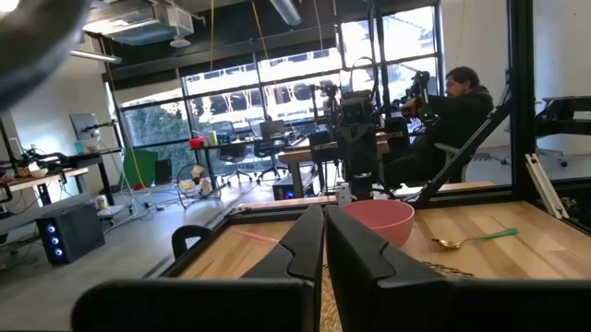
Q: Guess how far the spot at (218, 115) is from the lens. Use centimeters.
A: About 488.9cm.
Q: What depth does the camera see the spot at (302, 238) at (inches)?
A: About 3.1in.
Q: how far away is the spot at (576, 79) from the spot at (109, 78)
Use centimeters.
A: About 652.8cm.
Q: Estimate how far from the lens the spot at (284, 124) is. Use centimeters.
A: About 466.8cm.
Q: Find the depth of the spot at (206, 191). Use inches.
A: About 185.4in.
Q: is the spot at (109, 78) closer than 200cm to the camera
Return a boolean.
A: False
